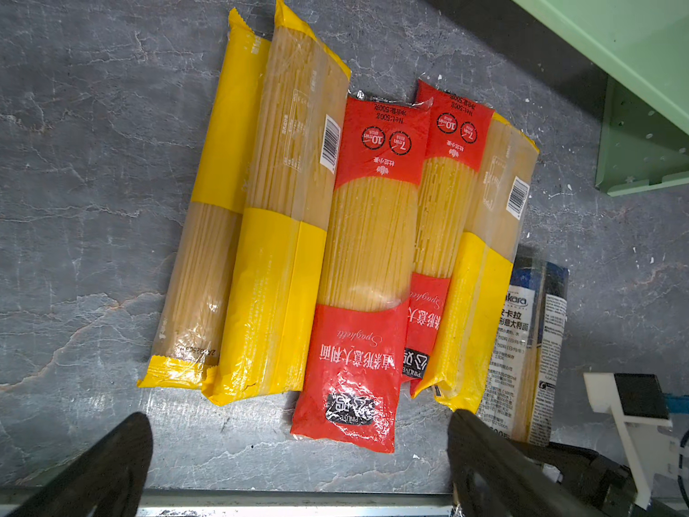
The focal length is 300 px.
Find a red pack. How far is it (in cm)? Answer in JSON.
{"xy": [348, 401], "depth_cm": 24.3}
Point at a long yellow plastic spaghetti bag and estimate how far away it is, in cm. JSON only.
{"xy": [188, 339], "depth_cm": 21.2}
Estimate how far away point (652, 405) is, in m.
0.233
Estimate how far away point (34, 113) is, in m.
0.217
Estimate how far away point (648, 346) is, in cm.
43.6
